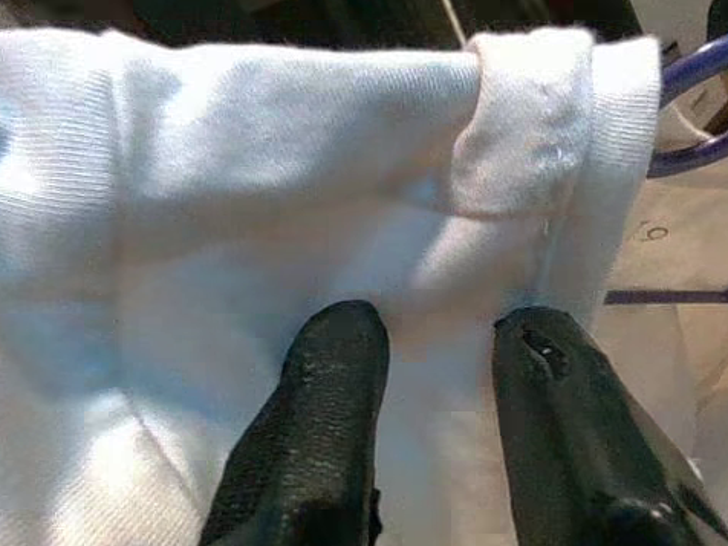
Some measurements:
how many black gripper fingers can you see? There are two black gripper fingers.
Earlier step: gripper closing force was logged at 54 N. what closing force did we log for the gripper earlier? 54 N
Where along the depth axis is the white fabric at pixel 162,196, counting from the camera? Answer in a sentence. The range from the camera to the white fabric at pixel 162,196 is 3.2 inches.
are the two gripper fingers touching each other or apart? The two fingers are apart.
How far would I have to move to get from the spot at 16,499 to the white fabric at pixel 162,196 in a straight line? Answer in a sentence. The estimated distance from the white fabric at pixel 162,196 to the spot at 16,499 is 1.5 inches.
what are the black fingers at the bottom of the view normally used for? Gripping and holding objects
